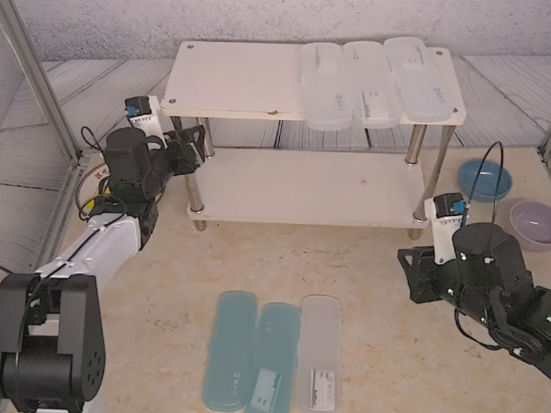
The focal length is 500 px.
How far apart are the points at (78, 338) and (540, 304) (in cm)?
48.1
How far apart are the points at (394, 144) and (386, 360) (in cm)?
57.0
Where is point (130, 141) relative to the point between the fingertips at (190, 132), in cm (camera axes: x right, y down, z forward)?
-4.9, 3.5, -20.1
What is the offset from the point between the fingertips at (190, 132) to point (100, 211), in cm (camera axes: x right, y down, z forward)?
-8.4, 13.4, -22.4
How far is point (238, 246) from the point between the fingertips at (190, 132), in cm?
27.8
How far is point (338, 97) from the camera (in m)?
0.807
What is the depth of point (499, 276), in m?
0.544
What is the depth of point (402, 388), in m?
0.868
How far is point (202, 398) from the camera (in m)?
0.850
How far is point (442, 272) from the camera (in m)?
0.656
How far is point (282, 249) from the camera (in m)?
1.057
